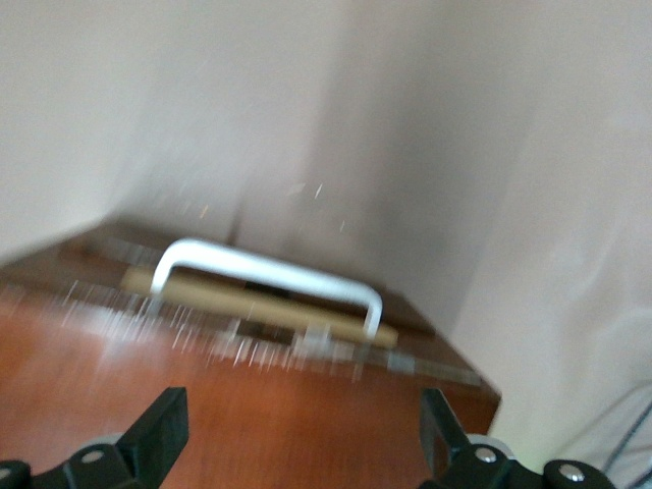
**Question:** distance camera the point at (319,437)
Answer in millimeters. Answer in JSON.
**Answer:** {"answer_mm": 260}

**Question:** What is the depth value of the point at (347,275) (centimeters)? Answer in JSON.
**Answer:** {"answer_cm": 46.1}

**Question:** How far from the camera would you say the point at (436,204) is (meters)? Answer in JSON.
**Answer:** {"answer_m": 0.460}

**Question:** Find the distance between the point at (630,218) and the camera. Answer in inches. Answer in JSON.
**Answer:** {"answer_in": 20.0}

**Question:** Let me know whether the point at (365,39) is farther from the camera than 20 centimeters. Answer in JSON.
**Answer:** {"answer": true}

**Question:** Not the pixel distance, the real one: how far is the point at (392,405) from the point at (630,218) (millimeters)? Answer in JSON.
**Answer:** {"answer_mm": 450}

